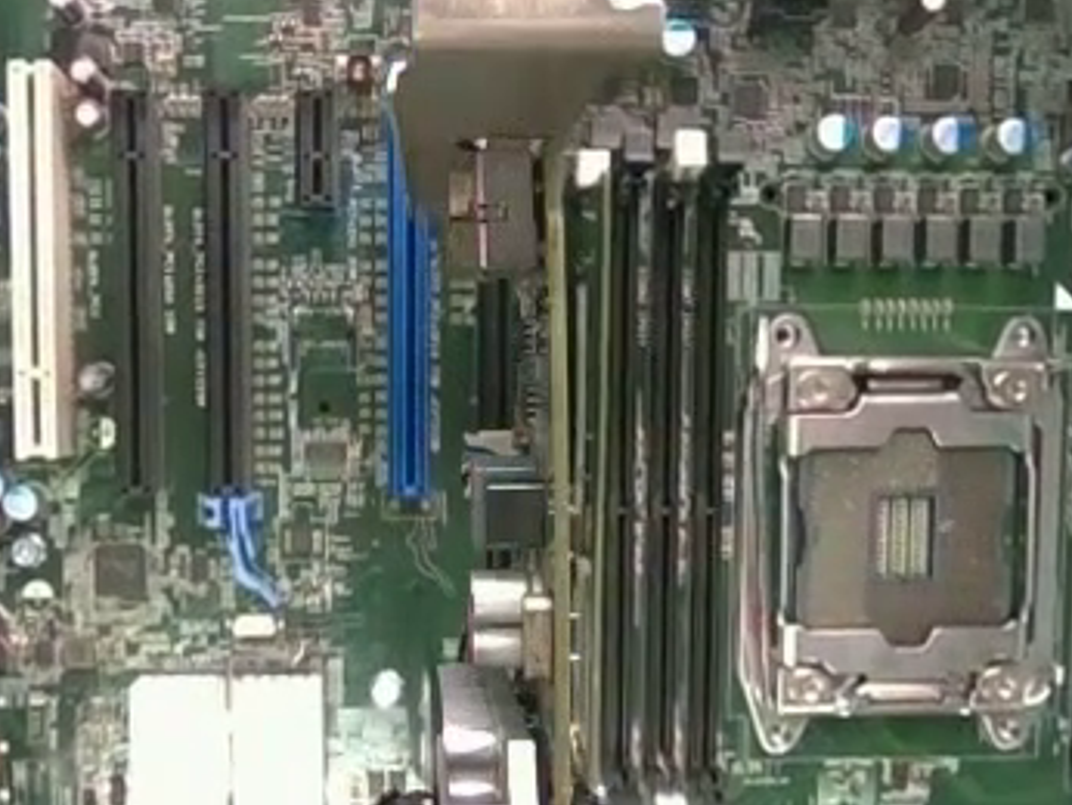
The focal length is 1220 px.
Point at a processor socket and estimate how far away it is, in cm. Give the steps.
Pixel: (903, 478)
Edge pixels: (896, 712), (902, 356)
Apparent size = sqrt((902 - 896)^2 + (712 - 356)^2) = 356 px
Real size ≈ 8.3 cm
Depth = focal length * real size / apparent size = 1220 * 8.3 / 356 = 28.4 cm
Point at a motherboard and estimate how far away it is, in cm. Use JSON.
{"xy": [921, 558], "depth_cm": 28.5}
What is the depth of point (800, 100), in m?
0.279
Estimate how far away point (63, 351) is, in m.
0.271
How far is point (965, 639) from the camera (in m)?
0.285
